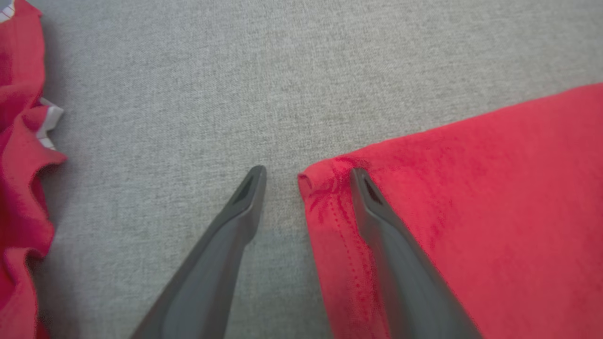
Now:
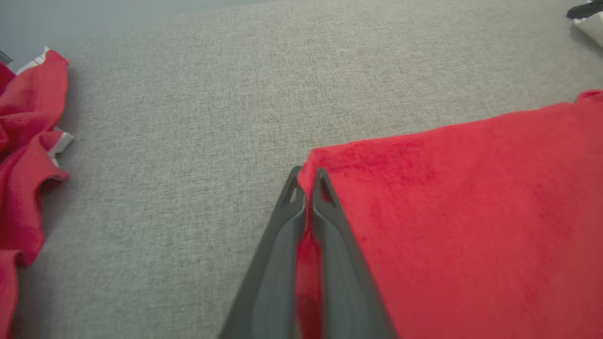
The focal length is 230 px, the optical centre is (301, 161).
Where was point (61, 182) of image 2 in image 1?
[59, 166]
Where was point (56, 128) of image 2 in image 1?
[42, 99]
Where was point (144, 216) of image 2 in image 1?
[156, 205]
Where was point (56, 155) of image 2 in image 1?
[48, 133]
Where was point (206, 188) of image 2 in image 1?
[222, 173]
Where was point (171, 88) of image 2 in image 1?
[166, 44]
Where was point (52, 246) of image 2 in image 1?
[63, 236]
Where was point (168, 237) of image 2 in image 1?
[186, 228]
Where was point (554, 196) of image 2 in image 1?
out of view
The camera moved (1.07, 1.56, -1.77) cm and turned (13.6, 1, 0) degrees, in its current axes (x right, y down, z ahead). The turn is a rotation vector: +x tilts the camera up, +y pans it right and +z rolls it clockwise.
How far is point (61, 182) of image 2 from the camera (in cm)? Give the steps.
Same point in image 1: (59, 166)
Lens distortion: too large to triangulate
Depth by eye ≈ 12.2 cm
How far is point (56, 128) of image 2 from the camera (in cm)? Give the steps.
Same point in image 1: (42, 99)
Lens distortion: too large to triangulate
Depth by eye ≈ 14.0 cm
